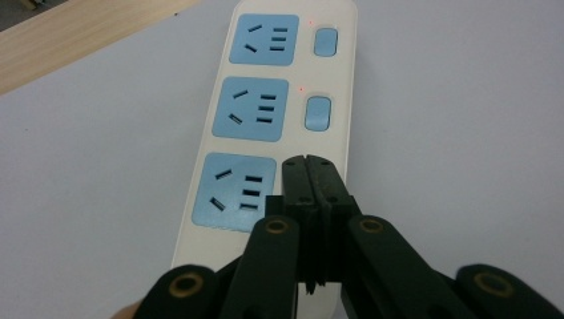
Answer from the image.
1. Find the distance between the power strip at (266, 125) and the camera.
About 5.4 in
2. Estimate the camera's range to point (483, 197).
About 5.7 in
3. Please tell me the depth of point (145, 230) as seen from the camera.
About 6.2 in
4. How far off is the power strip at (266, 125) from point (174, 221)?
About 2.9 in
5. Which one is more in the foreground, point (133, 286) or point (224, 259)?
Point (224, 259)
